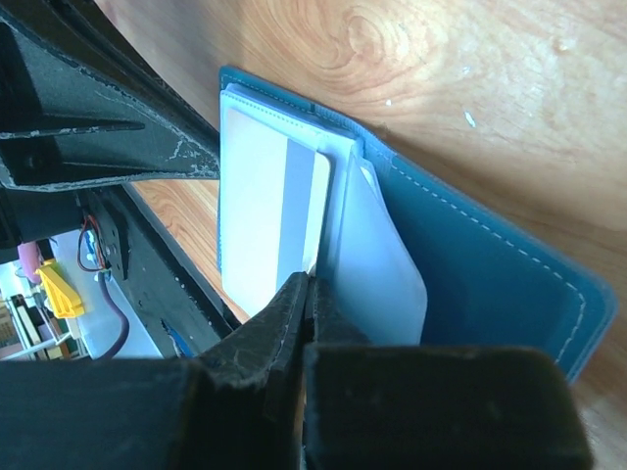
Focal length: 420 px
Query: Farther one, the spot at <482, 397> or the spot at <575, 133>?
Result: The spot at <575, 133>
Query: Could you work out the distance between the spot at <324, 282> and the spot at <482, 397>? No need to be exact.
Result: 10 cm
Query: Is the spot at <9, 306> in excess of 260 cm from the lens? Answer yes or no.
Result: Yes
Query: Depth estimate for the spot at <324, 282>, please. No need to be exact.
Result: 13 cm
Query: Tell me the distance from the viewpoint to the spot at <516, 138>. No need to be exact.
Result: 9 cm
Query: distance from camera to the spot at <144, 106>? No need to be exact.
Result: 15 cm
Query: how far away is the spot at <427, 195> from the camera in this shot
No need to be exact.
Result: 11 cm
